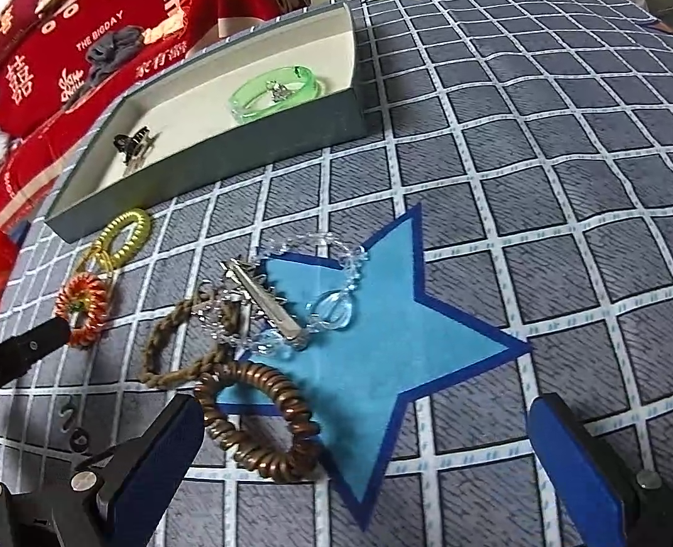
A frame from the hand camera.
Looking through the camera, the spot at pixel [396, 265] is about 168 mm away.
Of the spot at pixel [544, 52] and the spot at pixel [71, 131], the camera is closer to the spot at pixel [544, 52].
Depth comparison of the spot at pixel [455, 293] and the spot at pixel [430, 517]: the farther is the spot at pixel [455, 293].
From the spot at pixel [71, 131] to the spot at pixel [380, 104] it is 1373 mm.
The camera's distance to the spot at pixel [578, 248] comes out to 142 mm.
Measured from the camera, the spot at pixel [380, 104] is 244 mm away.
